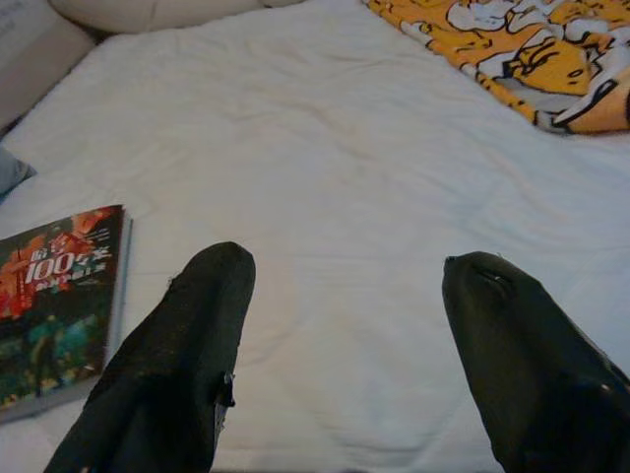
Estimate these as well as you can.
Looking through the camera, the spot at pixel (30, 196) is about 19.7 in away.
In camera coordinates, the spot at pixel (477, 397) has a depth of 3.2 in.
The z-distance from the camera to the spot at pixel (506, 223) is 14.4 in.
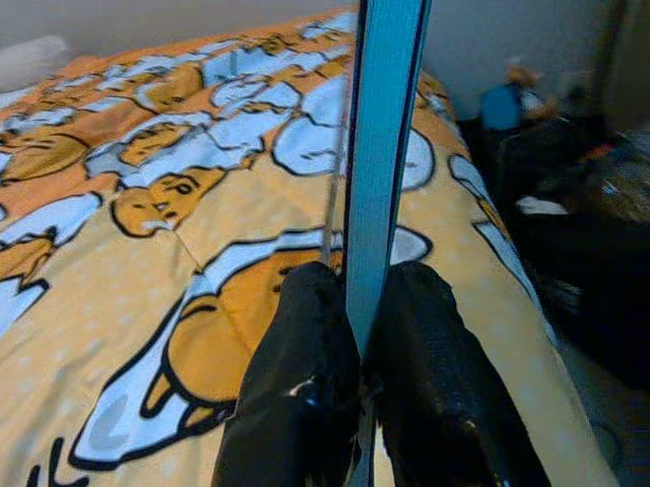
Looking through the camera, the spot at pixel (369, 369) is about 3.2 in away.
In camera coordinates, the spot at pixel (67, 189) has a depth of 21.1 in.
The z-distance from the camera to the spot at pixel (201, 424) is 9.5 in.
